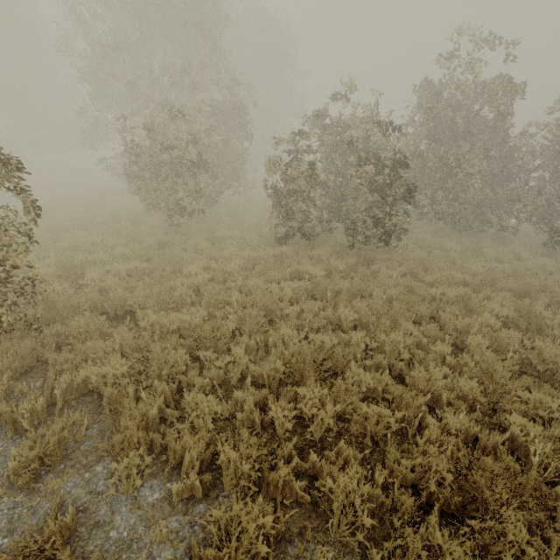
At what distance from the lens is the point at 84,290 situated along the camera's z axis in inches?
260

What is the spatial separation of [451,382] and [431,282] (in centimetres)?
394

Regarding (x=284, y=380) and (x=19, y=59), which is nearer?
(x=284, y=380)

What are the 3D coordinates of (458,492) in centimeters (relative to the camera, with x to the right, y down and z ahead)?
(204, 242, 319)

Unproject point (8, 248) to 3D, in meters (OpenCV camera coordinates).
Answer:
(-4.28, -0.49, 4.41)

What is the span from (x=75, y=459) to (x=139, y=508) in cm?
107

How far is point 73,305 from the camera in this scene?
6.08m

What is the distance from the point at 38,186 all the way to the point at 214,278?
61.3 feet

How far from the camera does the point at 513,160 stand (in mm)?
12000

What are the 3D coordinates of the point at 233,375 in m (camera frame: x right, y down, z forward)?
(-0.79, 1.61, 4.72)

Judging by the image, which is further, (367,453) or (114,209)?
(114,209)

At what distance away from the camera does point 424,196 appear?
11867 millimetres

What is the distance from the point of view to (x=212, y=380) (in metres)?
4.63

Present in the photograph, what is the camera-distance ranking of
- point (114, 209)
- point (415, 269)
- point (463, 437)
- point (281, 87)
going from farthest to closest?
point (281, 87) > point (114, 209) > point (415, 269) > point (463, 437)

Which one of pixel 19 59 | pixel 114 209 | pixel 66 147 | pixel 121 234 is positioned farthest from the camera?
pixel 66 147

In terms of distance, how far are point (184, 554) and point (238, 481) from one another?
0.78 metres

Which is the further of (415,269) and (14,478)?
(415,269)

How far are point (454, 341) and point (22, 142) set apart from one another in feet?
107

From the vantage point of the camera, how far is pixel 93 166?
1326 inches

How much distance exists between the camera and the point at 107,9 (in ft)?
48.3

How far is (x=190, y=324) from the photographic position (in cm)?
564
